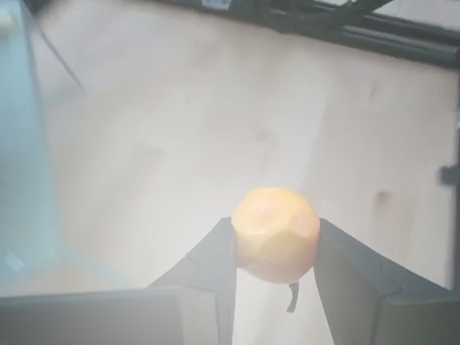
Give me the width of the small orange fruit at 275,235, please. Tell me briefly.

28 mm

